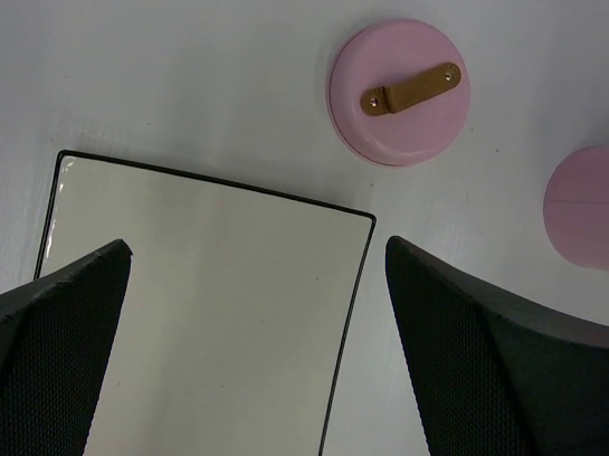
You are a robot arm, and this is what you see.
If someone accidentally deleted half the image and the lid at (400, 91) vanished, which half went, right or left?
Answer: right
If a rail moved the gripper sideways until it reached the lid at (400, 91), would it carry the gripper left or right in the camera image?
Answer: right
